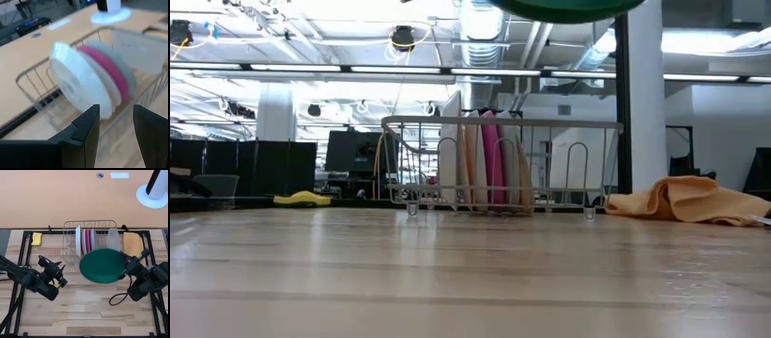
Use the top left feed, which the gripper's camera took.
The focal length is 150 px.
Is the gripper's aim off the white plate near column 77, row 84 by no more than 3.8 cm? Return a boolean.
false
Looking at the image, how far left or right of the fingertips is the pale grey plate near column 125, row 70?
That's 4.4 cm to the right.
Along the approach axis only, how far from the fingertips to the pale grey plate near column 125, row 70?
Estimated 25.9 cm.
